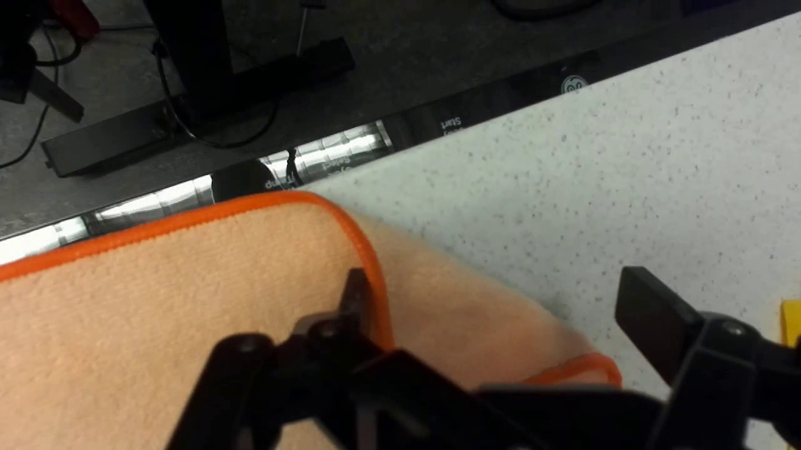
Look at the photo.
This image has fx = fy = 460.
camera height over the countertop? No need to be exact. 7 inches
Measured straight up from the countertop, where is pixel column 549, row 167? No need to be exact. 0 inches
